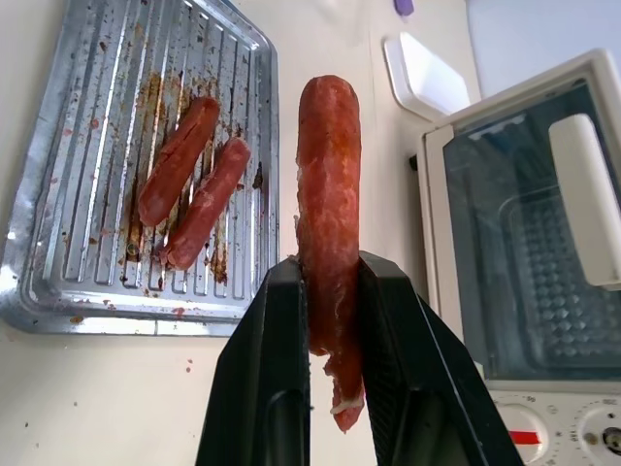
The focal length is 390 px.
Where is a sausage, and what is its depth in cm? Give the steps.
Location: (179, 152)
Edge pixels: (160, 151), (192, 169)
Span in pixels = √((192 - 160)² + (169 - 151)²) = 37 px
Real span ≈ 1.9 cm
Depth = focal length · real span / span in pixels = 390 · 1.9 / 37 = 20.0 cm
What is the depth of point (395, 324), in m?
0.07
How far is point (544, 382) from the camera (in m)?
0.28
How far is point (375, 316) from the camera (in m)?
0.07
